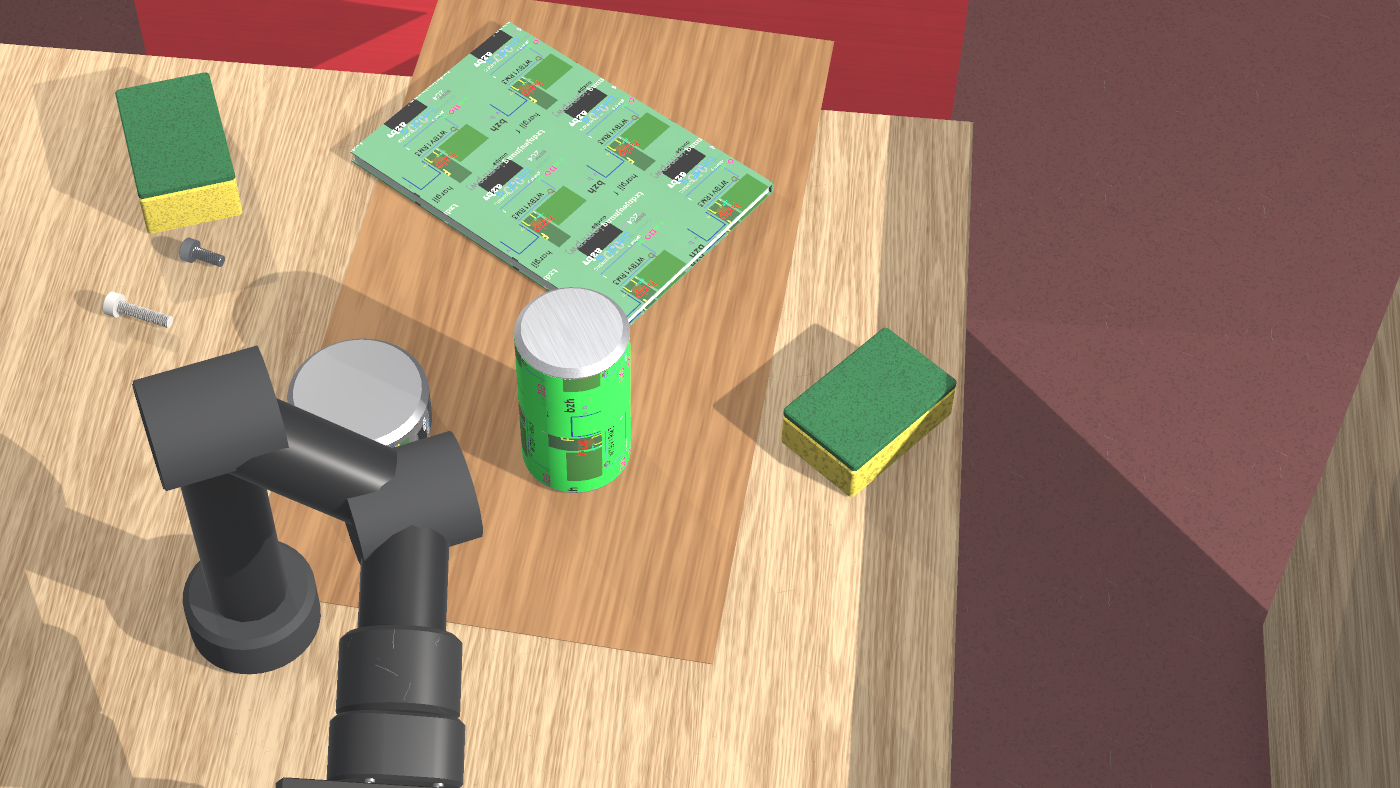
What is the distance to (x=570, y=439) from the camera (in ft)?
4.630

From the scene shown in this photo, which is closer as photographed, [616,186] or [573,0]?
[616,186]

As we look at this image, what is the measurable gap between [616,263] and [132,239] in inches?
12.39

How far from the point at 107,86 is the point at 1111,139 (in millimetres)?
1170

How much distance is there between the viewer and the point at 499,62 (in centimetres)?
166.0

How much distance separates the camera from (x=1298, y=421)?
2274 millimetres

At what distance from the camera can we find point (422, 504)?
47.51 inches

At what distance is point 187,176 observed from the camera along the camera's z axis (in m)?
1.552

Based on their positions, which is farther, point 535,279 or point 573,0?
point 573,0

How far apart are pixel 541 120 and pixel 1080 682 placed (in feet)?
2.543

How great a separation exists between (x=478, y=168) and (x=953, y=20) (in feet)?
1.901

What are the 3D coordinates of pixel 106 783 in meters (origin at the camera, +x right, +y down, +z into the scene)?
(-0.327, 0.215, 1.339)

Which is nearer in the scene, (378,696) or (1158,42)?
(378,696)

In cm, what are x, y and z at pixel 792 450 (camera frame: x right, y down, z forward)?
(5.6, 3.4, 148.0)

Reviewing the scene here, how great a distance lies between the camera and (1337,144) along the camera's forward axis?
8.155ft

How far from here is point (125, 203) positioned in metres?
1.591

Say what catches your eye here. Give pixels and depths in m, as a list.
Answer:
- can (366,390): 1.459 m

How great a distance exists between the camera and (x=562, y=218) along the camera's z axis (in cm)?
157.7
